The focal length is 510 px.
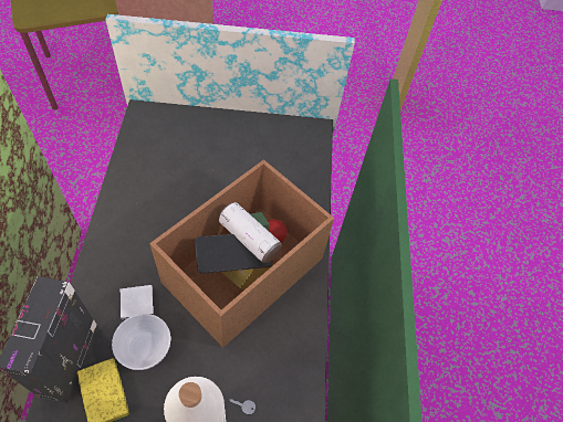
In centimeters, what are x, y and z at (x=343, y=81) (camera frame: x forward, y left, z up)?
(127.9, -15.3, 32.2)

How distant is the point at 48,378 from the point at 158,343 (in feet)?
0.75

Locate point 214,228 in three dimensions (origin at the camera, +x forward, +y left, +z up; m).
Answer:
(1.093, 0.146, -0.037)

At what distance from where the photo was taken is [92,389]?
0.93 meters

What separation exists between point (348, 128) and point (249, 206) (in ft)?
4.65

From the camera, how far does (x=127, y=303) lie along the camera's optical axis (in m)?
1.05

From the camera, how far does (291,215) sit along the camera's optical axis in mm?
1120

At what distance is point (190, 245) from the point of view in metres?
1.06

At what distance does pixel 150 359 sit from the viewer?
3.255ft

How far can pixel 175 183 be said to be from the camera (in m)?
1.24

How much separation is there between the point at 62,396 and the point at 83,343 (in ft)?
0.34

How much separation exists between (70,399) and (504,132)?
2.29 m

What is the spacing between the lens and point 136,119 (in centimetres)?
134.1

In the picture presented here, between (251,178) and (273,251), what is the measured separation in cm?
18.0

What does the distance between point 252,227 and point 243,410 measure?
0.35 m

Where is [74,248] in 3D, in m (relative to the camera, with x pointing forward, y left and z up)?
(1.985, 0.818, -0.146)

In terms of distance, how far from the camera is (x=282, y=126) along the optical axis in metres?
1.36

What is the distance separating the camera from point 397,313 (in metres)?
0.98
